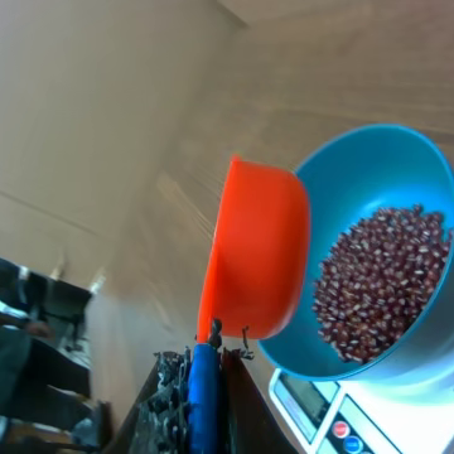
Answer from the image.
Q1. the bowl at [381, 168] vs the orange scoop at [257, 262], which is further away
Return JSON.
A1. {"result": "bowl"}

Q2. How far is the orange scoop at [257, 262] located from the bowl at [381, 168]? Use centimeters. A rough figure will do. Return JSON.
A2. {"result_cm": 21}

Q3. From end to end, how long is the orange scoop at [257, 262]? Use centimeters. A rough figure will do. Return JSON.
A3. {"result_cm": 5}

